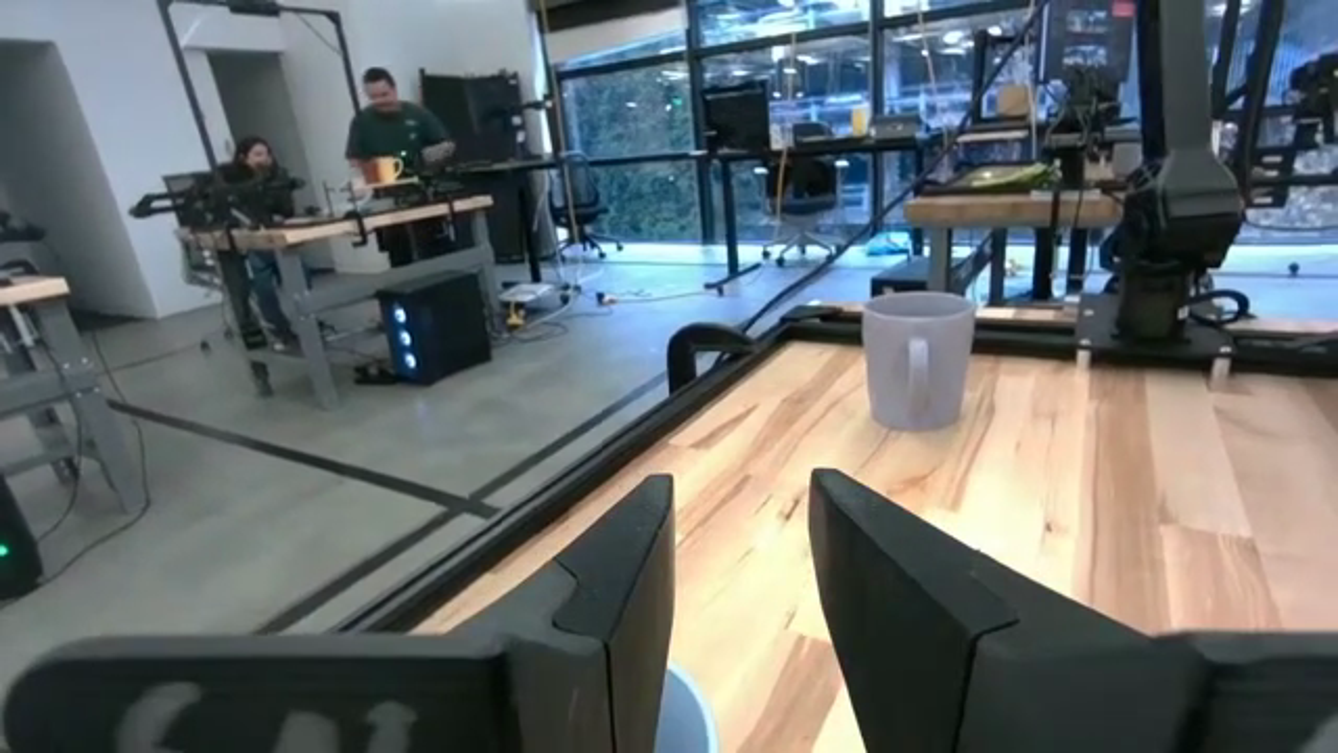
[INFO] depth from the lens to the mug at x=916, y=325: 0.536 meters
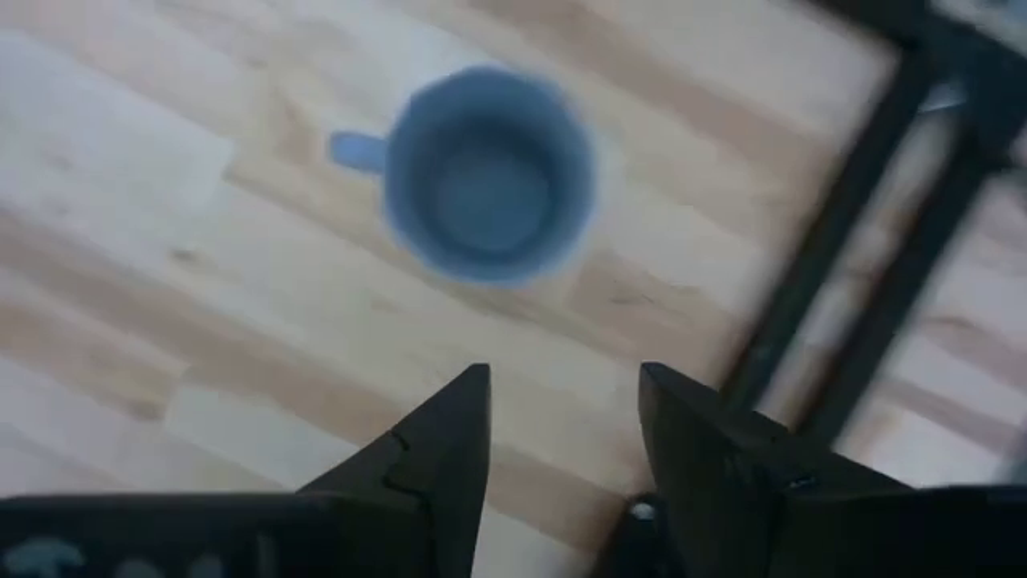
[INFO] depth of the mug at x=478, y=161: 0.299 meters
